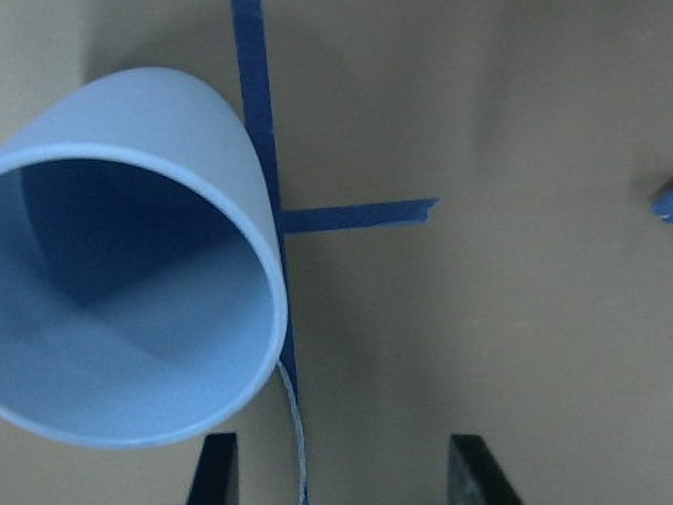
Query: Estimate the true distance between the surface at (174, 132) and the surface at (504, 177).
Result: approx 0.146 m
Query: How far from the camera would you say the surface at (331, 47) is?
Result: That's 0.226 m.
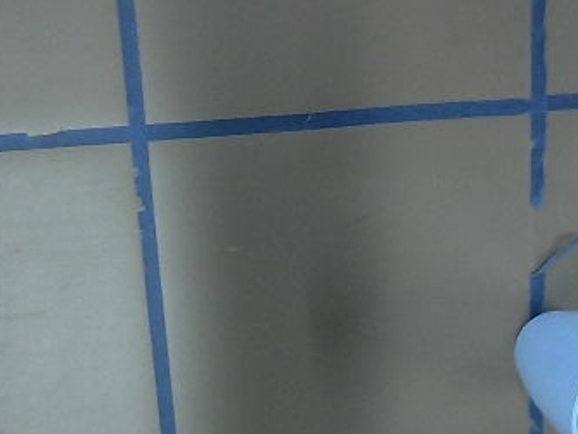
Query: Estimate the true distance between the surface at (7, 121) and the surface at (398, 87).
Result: approx 0.230 m
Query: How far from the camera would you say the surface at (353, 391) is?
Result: That's 0.516 m.
